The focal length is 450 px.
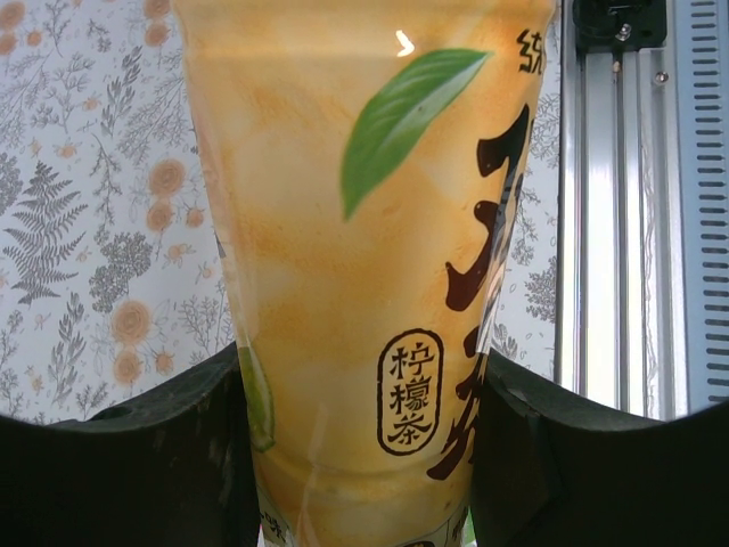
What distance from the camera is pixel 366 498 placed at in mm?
94

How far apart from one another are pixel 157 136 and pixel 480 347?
0.47 m

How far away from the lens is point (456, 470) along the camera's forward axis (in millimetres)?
100

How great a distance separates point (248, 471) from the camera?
0.346ft

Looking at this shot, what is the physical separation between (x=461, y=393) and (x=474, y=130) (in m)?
0.05

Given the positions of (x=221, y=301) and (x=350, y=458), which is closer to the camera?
(x=350, y=458)

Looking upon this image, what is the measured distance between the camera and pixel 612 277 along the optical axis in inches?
13.88

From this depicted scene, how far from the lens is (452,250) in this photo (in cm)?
7.5

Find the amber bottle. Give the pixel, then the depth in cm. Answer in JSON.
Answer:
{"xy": [365, 228], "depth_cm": 7.1}

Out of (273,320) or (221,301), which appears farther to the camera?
(221,301)

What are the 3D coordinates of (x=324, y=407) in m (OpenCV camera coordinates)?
(-0.007, 0.026, 0.086)

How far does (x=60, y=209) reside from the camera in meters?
0.47

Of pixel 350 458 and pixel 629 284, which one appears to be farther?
pixel 629 284

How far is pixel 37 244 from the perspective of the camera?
46.2 centimetres

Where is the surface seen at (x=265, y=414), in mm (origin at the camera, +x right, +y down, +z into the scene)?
(-20, 30, 94)

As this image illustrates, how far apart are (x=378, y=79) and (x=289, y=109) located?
0.01 meters

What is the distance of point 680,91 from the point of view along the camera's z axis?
37.1 centimetres

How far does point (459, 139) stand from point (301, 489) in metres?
0.08
